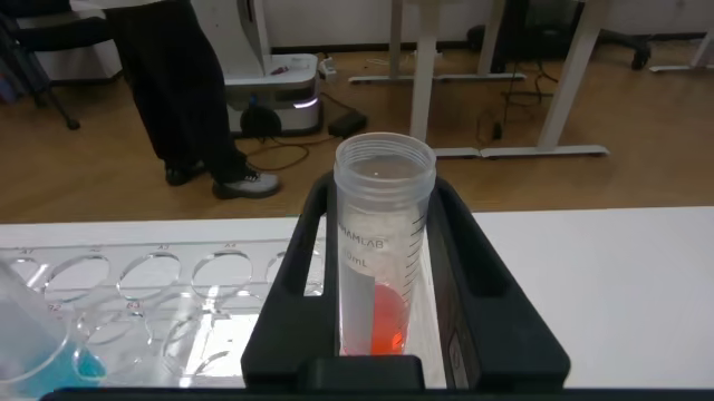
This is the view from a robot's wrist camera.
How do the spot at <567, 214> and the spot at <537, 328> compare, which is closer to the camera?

the spot at <537, 328>

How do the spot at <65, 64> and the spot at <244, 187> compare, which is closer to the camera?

the spot at <244, 187>

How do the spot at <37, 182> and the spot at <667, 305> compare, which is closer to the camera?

the spot at <667, 305>

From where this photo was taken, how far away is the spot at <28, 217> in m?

approximately 1.40 m

